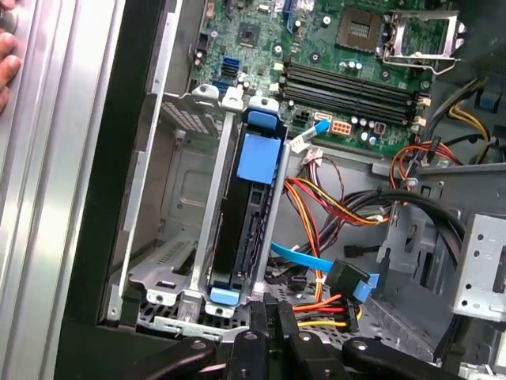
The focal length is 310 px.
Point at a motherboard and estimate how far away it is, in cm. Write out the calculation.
Location: (304, 53)
Opposite edges: (192, 73), (432, 78)
Size in pixels = √((432 − 192)² + (78 − 73)²) = 240 px
Physical size ≈ 24.8 cm
Depth = focal length × physical size / size in pixels = 310 × 24.8 / 240 = 32.0 cm
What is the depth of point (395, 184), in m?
0.329
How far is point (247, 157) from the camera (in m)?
0.181
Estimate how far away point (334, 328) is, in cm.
16.8
